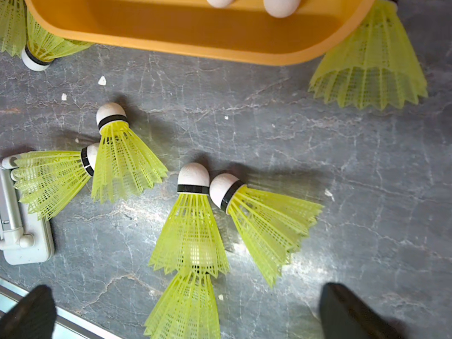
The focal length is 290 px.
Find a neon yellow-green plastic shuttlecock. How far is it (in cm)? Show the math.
Location: (184, 319)
Edge pixels: (145, 327), (217, 314)
Apparent size = sqrt((217 - 145)**2 + (327 - 314)**2) = 73 px
Physical size ~ 5.8 cm
Depth = focal length * physical size / apparent size = 290 * 5.8 / 73 = 23.0 cm
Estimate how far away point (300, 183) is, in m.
0.227
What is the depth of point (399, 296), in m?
0.210
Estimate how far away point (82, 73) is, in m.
0.287
